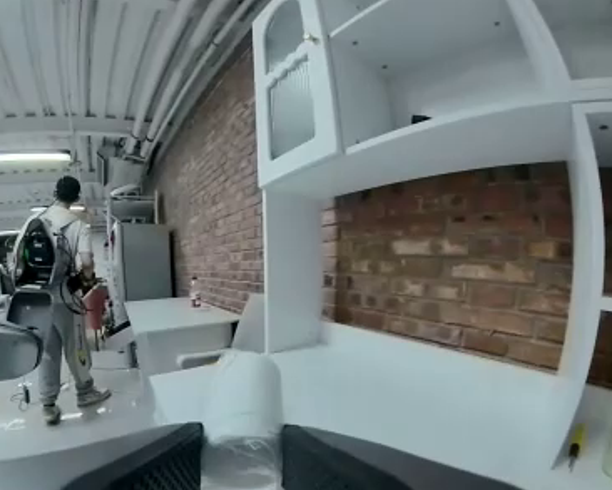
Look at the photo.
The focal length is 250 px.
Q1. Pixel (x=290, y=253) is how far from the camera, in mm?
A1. 796 millimeters, roughly.

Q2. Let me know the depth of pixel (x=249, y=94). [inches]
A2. Estimated at 56.0 inches.

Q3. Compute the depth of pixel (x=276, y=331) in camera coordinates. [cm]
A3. Its depth is about 74.0 centimeters.

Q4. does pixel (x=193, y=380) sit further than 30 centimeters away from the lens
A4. yep

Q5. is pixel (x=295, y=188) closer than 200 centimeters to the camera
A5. yep

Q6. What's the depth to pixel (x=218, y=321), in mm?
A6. 1211 millimeters or so.

